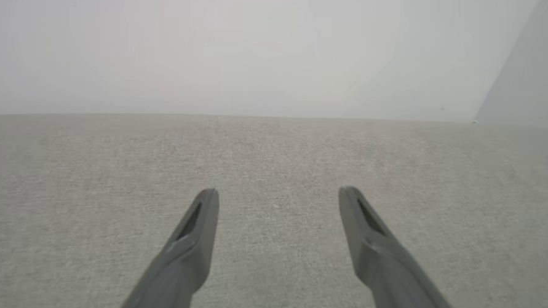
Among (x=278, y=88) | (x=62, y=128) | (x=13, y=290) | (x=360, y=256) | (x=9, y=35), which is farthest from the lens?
(x=278, y=88)

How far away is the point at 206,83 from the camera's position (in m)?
0.48

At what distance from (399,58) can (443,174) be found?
0.33 meters

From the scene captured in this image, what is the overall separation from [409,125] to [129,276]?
14.07 inches

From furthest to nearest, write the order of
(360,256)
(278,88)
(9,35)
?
(278,88) → (9,35) → (360,256)

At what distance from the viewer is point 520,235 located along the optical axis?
23.2 centimetres

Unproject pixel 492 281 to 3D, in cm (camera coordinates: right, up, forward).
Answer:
(14.3, -8.4, 19.3)

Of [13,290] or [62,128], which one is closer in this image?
[13,290]

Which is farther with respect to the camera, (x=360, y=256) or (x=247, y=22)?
(x=247, y=22)

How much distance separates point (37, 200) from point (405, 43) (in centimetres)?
56.6

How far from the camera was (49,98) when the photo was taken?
43.0cm

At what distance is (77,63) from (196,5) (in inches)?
7.23

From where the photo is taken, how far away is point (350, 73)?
1.779 ft

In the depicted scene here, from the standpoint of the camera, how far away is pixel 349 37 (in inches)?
19.86

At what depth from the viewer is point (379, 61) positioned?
0.54 m

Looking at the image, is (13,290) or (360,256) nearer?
(360,256)

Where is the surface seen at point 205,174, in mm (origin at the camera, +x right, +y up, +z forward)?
(-57, -17, 253)

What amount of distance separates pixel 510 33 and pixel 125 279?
76.5cm

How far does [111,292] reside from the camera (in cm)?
16.4

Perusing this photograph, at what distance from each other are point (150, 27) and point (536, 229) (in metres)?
0.49

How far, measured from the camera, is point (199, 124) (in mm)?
332

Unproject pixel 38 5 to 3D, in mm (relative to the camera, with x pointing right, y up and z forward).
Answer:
(-294, 186, 371)

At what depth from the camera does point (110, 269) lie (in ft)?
0.57
